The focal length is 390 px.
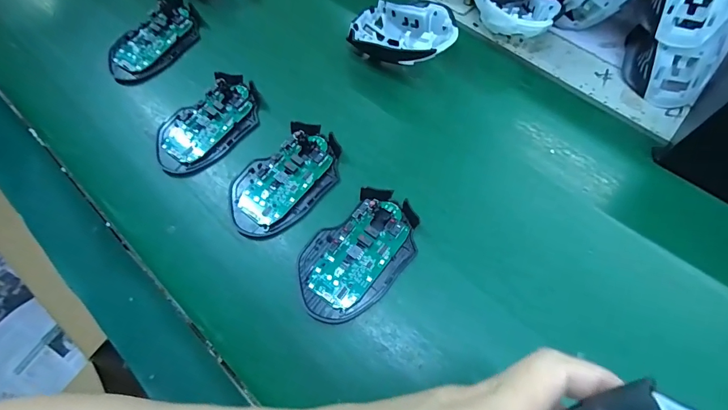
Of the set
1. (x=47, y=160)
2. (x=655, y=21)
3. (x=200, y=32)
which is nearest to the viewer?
(x=655, y=21)

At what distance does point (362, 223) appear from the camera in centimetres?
32.5

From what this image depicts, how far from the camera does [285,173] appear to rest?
351 millimetres

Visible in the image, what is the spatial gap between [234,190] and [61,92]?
0.25 meters

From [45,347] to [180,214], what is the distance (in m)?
0.43

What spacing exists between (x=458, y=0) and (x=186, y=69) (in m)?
0.32

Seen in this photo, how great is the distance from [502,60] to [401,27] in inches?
4.44

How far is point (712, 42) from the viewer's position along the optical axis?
0.34m

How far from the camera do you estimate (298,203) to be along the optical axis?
0.34m

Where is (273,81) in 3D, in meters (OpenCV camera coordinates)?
(-0.099, -0.135, 0.425)

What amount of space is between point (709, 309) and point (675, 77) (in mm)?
216

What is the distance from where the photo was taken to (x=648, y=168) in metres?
0.35

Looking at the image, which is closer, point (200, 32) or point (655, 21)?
point (655, 21)

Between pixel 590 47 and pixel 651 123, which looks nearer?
pixel 651 123

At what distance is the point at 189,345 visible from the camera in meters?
0.31

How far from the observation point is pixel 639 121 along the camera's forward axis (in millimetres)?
363

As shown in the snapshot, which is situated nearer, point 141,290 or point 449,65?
point 141,290

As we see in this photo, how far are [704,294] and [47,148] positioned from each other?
1.966ft

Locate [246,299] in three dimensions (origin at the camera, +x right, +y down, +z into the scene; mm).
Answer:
(-96, 77, 317)

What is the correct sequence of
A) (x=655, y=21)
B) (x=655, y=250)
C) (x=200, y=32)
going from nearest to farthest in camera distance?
(x=655, y=250) < (x=655, y=21) < (x=200, y=32)

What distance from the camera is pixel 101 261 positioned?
330 mm

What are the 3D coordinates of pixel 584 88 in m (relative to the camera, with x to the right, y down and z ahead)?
(0.221, -0.116, 0.384)

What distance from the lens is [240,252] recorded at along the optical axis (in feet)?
1.10
